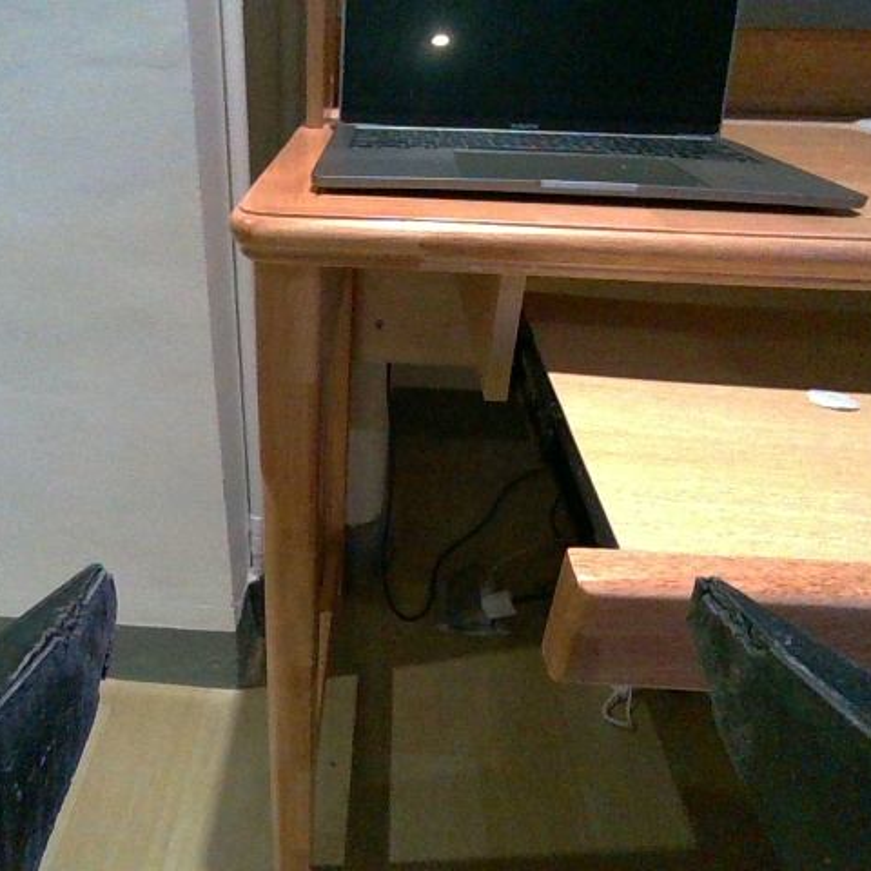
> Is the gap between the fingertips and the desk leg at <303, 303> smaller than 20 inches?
yes
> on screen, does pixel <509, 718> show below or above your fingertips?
below
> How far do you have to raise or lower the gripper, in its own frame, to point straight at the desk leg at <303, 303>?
down: 2.4 inches
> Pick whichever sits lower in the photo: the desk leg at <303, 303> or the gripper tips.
the gripper tips
